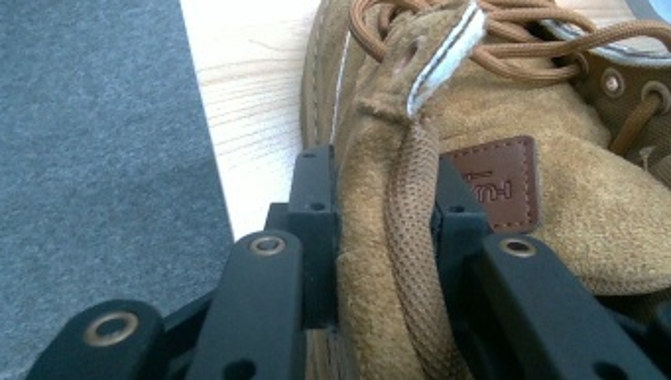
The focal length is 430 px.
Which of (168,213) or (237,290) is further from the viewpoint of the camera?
(168,213)

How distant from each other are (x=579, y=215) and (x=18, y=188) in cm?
94.3

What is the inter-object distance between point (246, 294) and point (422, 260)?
0.105 feet

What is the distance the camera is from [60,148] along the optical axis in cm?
82.1

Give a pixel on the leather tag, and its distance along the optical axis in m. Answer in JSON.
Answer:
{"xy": [494, 182], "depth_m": 0.104}

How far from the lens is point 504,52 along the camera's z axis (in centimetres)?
14.0

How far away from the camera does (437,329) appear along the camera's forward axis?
0.074m

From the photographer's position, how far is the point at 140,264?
0.777 meters

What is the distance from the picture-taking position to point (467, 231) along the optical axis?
8.0 centimetres

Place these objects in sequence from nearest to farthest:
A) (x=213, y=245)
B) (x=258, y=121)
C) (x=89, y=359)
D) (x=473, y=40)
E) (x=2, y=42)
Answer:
(x=89, y=359) < (x=473, y=40) < (x=258, y=121) < (x=213, y=245) < (x=2, y=42)

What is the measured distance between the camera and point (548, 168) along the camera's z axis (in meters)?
0.104

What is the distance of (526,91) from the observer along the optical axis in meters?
0.141

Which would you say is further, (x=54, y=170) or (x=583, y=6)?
(x=54, y=170)

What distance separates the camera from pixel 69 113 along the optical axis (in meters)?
0.843

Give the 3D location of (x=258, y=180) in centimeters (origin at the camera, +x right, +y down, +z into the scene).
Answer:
(-3.8, -0.5, 21.4)

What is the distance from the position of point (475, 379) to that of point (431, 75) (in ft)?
0.192

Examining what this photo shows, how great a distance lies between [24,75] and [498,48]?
39.32 inches

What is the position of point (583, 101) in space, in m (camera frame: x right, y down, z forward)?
(0.084, -0.030, 0.142)
